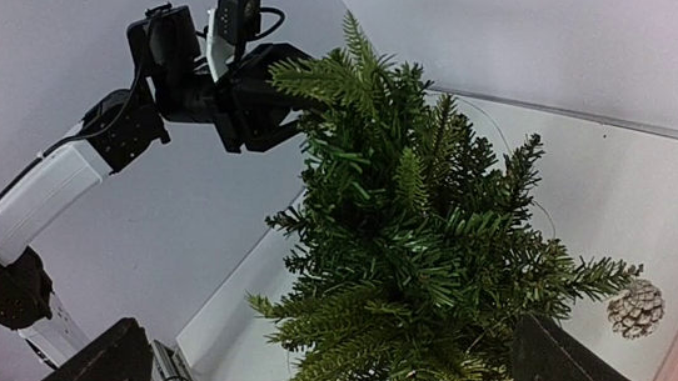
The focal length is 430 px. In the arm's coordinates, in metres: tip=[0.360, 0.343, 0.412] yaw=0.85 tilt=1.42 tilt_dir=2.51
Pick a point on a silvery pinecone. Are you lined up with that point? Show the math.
Silvery pinecone: pixel (634, 307)
Where the gripper would land if lowered straight down: below the image
Error right in the image ≈ 0.104 m
Error up in the image ≈ 0.061 m
Image right, in the arm's axes = (cos(yaw), sin(yaw)) = (cos(0.85), sin(0.85)) = (0.660, 0.751)
Image up, in the arm's axes = (-sin(yaw), cos(yaw)) = (-0.751, 0.660)
Move = error right · image right + error up · image up = 0.104 · (0.660, 0.751) + 0.061 · (-0.751, 0.660) = (0.023, 0.118) m
Target = tip + move = (0.360, 0.343) + (0.023, 0.118) = (0.383, 0.461) m
Length of the move = √(0.023² + 0.118²) = 0.120 m
Lined up (within 0.02 m)? 0.120 ≥ 0.02, so no
